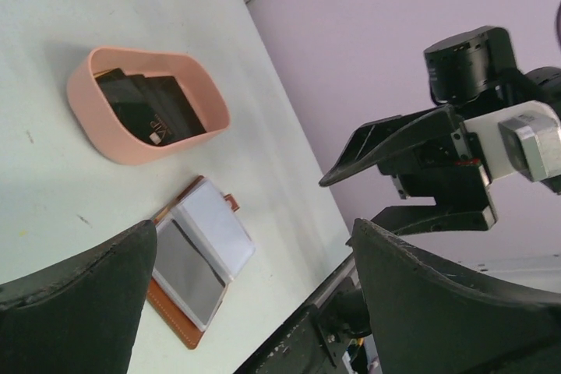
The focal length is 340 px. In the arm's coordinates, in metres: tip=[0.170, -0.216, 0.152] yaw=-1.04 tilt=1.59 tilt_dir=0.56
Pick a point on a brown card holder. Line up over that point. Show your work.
Brown card holder: pixel (174, 315)
Going straight down, the gripper lands at: (73, 309)
Gap right in the picture ≈ 0.079 m
Gap up in the picture ≈ 0.018 m
Picture right, in the arm's axes = (cos(yaw), sin(yaw)) = (cos(-1.04), sin(-1.04)) = (0.506, -0.862)
Picture up, in the arm's axes = (-sin(yaw), cos(yaw)) = (0.862, 0.506)
Move = gap right * picture right + gap up * picture up = 0.079 * (0.506, -0.862) + 0.018 * (0.862, 0.506) = (0.055, -0.059) m
Goal = tip + move = (0.170, -0.216) + (0.055, -0.059) = (0.225, -0.275) m
Length of the move = sqrt(0.055^2 + (-0.059)^2) = 0.081 m
Already lined up (within 0.02 m)? 0.081 >= 0.02, so no
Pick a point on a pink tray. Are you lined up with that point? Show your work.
Pink tray: pixel (116, 143)
Going straight down, the gripper lands at: (73, 309)
Gap right in the picture ≈ -0.025 m (as if seen from straight overhead; perspective puts the point's pixel right of the landing spot)
Gap up in the picture ≈ 0.121 m
Picture right, in the arm's axes = (cos(yaw), sin(yaw)) = (cos(-1.04), sin(-1.04)) = (0.506, -0.862)
Picture up, in the arm's axes = (-sin(yaw), cos(yaw)) = (0.862, 0.506)
Move = gap right * picture right + gap up * picture up = -0.025 * (0.506, -0.862) + 0.121 * (0.862, 0.506) = (0.092, 0.083) m
Goal = tip + move = (0.170, -0.216) + (0.092, 0.083) = (0.262, -0.133) m
Length of the move = sqrt(0.092^2 + 0.083^2) = 0.124 m
Lined up (within 0.02 m)? 0.124 >= 0.02, so no
